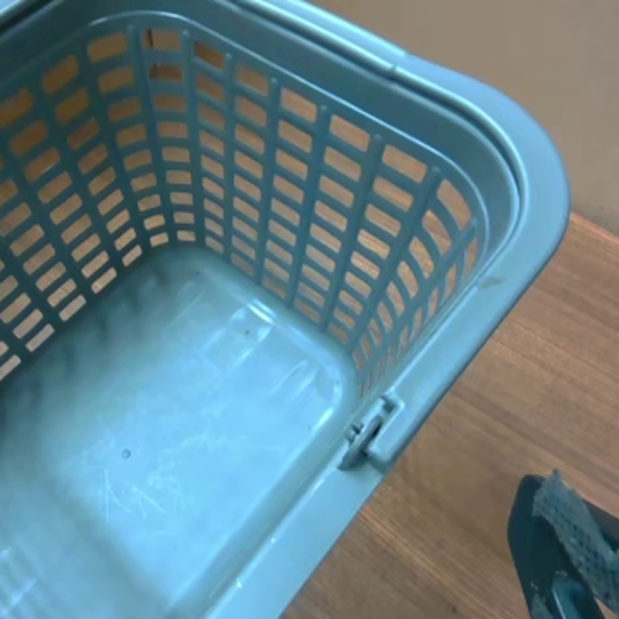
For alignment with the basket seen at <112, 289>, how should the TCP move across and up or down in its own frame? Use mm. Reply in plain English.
To line the gripper up with the basket seen at <112, 289> in its own frame, it should move 107 mm to the left and 129 mm down.
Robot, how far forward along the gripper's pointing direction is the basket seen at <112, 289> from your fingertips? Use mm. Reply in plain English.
The approach depth from the fingertips to the basket seen at <112, 289> is about 383 mm.
